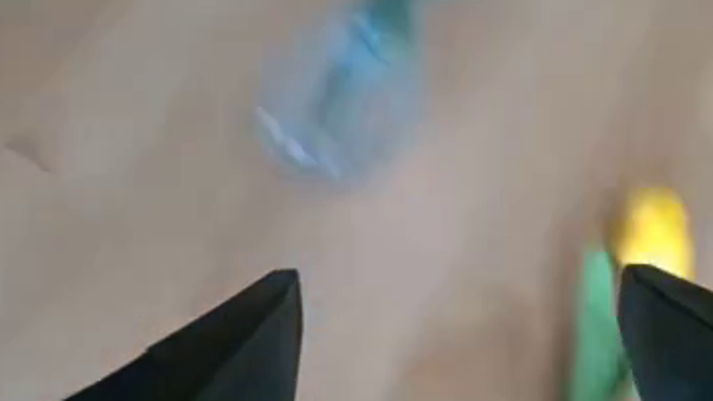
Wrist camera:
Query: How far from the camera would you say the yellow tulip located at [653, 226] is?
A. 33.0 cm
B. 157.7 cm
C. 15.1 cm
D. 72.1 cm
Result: A. 33.0 cm
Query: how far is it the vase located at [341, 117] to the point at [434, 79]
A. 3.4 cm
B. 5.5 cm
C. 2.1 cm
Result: B. 5.5 cm
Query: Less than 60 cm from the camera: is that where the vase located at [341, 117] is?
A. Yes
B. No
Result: A. Yes
